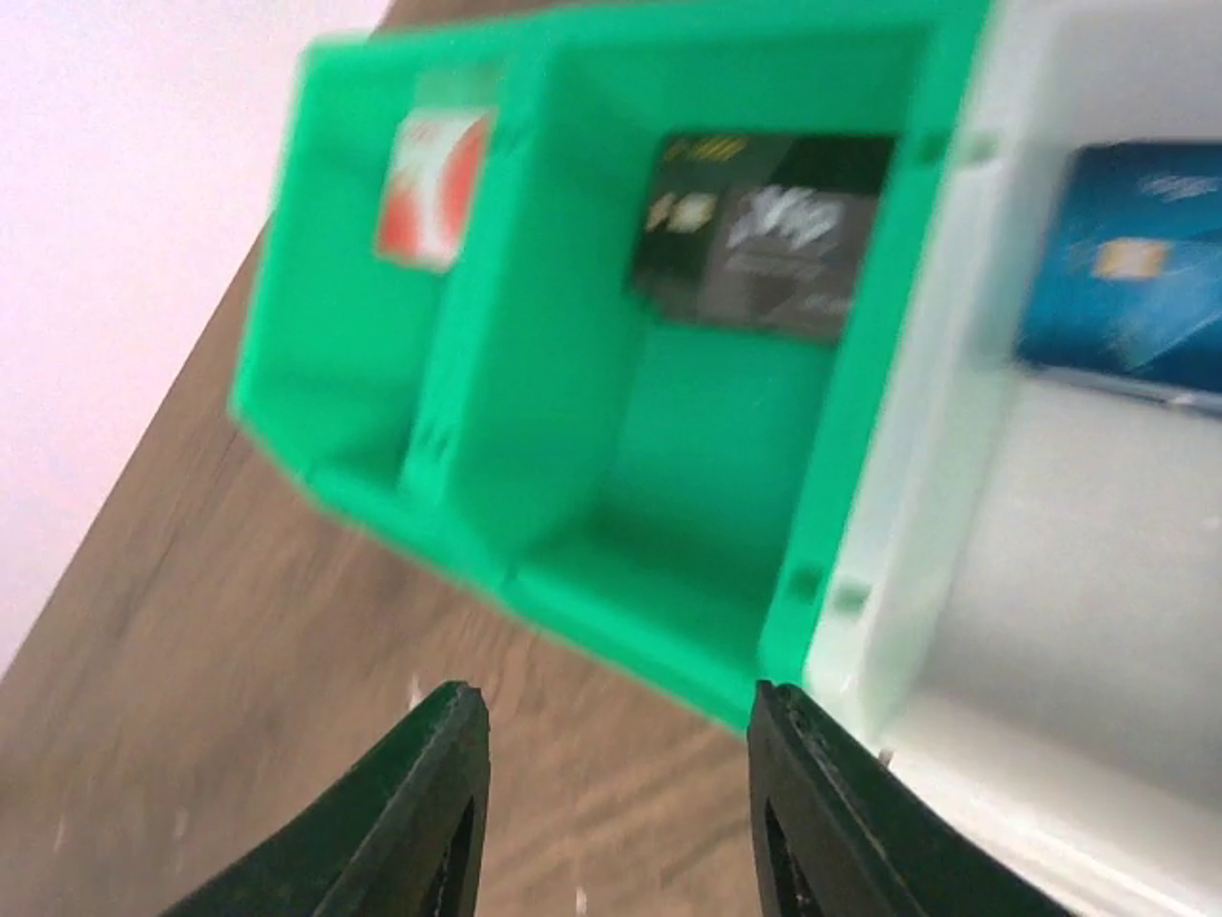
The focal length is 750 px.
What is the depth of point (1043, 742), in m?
0.187
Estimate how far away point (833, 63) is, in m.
0.171
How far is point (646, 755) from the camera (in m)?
0.260
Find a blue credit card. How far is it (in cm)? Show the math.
Pixel: (1127, 297)
Endpoints: (1119, 144), (1119, 390)
Apparent span = 390 - 144 = 246 px
Actual span ≈ 5.6 cm
Distance from the camera = focal length · actual span / apparent span = 750 · 5.6 / 246 = 17.1 cm
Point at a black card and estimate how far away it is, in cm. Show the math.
Pixel: (757, 224)
Endpoints: (745, 325), (774, 134)
Apparent span = √((774 - 745)² + (325 - 134)²) = 193 px
Actual span ≈ 5.6 cm
Distance from the camera = focal length · actual span / apparent span = 750 · 5.6 / 193 = 21.8 cm
